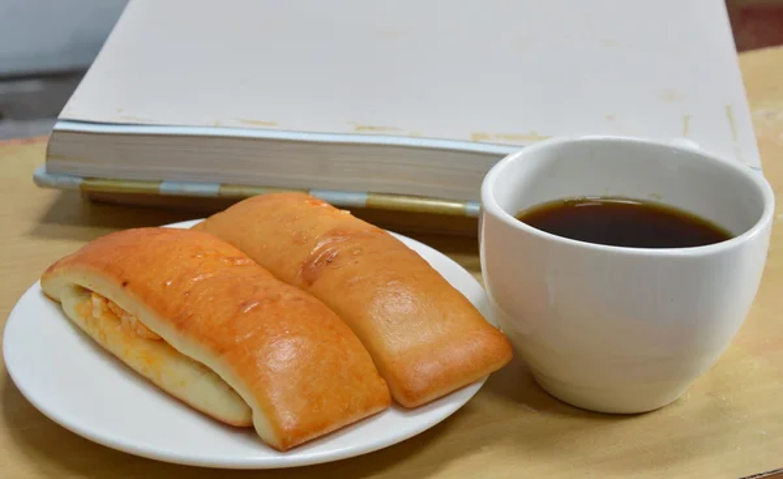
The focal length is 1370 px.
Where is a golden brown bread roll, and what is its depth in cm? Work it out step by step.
Position in the image: (218, 333)
Opposite edges: (64, 257), (383, 409)
Size in the image = √((383 - 64)² + (409 - 257)²) = 353 px
Physical size ≈ 10.2 cm
Distance from the camera = focal length · physical size / size in the image = 1370 · 10.2 / 353 = 39.6 cm
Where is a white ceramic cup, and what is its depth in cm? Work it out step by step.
Position in the image: (619, 289)
Opposite edges: (488, 291), (767, 244)
Size in the image = √((767 - 488)² + (291 - 244)²) = 283 px
Physical size ≈ 8.2 cm
Distance from the camera = focal length · physical size / size in the image = 1370 · 8.2 / 283 = 39.7 cm
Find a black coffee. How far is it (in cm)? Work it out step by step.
Position in the image: (624, 223)
Opposite edges: (520, 213), (731, 236)
Size in the image = √((731 - 520)² + (236 - 213)²) = 212 px
Physical size ≈ 6.6 cm
Distance from the camera = focal length · physical size / size in the image = 1370 · 6.6 / 212 = 42.7 cm
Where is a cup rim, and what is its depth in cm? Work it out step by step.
Position in the image: (636, 251)
Opposite edges: (482, 185), (774, 206)
Size in the image = √((774 - 482)² + (206 - 185)²) = 293 px
Physical size ≈ 8.6 cm
Distance from the camera = focal length · physical size / size in the image = 1370 · 8.6 / 293 = 40.2 cm
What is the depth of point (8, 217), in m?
0.534
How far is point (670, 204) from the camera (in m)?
0.432
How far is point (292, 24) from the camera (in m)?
0.544
